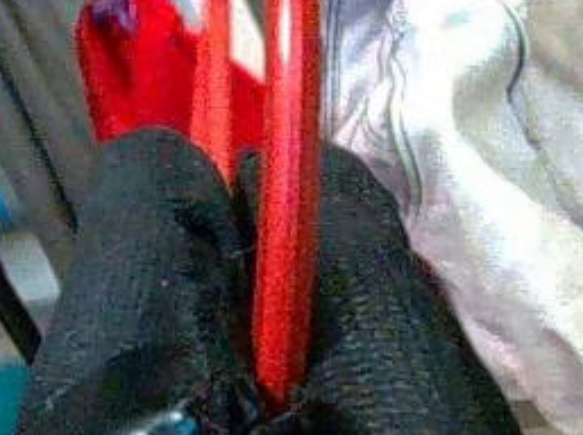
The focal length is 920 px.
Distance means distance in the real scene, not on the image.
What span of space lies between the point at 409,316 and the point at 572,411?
391 millimetres

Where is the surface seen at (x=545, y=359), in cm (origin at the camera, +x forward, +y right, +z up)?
(42.8, 10.7, -5.9)

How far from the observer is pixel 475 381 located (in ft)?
0.224

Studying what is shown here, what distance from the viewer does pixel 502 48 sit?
0.469 meters

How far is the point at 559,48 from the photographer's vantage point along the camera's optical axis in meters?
0.517

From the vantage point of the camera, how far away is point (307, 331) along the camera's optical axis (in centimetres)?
6.7

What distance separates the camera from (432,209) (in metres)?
0.431

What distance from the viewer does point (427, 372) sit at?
6.6 cm

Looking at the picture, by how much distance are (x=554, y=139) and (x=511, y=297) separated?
0.433 feet

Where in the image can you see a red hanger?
(282,116)

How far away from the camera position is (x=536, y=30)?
49.3 cm

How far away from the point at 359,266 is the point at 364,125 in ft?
1.196

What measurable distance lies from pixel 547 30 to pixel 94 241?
47.3cm

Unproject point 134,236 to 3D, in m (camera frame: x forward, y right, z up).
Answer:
(0.070, -0.012, -0.001)

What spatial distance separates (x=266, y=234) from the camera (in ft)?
0.222
